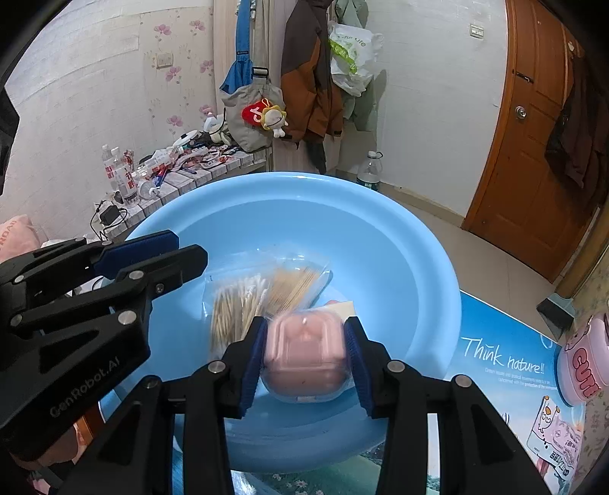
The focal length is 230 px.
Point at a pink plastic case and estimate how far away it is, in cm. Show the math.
Position in the image: (305, 354)
Edges: (264, 350), (346, 352)
Size in the image = sqrt((346 - 264)^2 + (352 - 350)^2) = 82 px
Actual size: about 3.5 cm
Distance = focal length * actual size / size in the image = 230 * 3.5 / 82 = 9.8 cm
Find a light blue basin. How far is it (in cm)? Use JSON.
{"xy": [400, 236], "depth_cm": 18.4}
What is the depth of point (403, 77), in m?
0.966
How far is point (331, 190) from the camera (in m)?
0.229
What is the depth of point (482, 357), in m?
0.176
